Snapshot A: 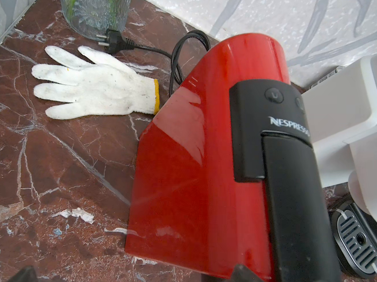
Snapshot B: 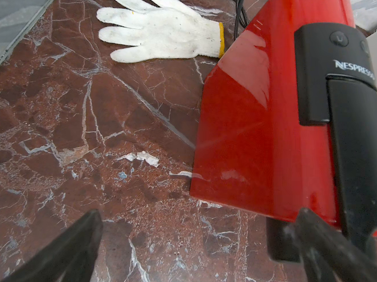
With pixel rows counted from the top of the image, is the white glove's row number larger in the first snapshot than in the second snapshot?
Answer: Yes
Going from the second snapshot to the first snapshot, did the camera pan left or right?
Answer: Right
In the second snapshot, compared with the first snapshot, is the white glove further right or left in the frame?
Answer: Right
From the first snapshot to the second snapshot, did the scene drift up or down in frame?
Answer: Up
